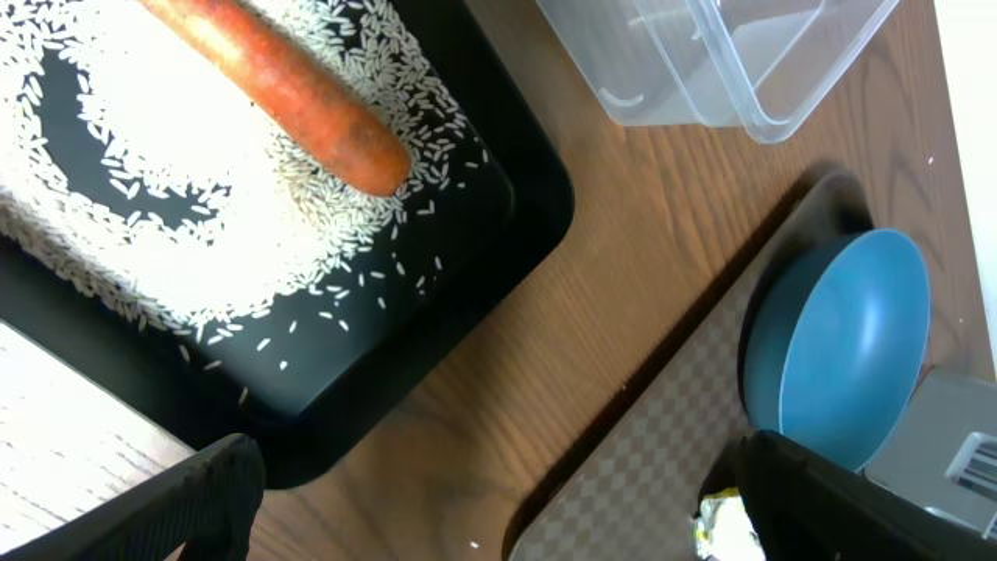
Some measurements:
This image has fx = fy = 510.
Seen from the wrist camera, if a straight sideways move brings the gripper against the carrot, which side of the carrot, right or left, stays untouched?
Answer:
Left
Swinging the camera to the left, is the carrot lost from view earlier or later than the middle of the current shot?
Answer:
Later
